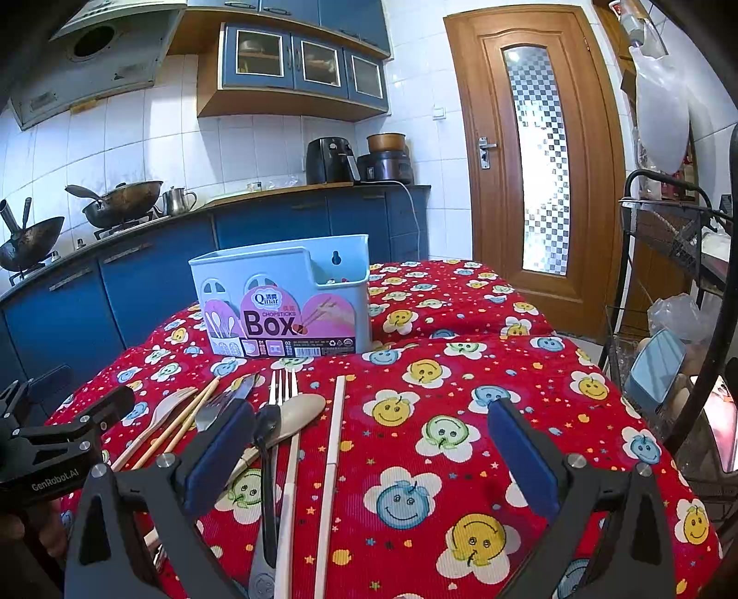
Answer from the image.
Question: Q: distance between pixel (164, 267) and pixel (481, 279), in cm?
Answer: 79.7 cm

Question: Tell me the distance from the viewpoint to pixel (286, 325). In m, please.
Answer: 0.264 m

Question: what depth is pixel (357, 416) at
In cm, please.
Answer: 18.7 cm

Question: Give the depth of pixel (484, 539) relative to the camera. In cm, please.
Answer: 9.2 cm

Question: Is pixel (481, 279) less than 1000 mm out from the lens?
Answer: Yes

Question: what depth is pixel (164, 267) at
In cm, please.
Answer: 64.0 cm

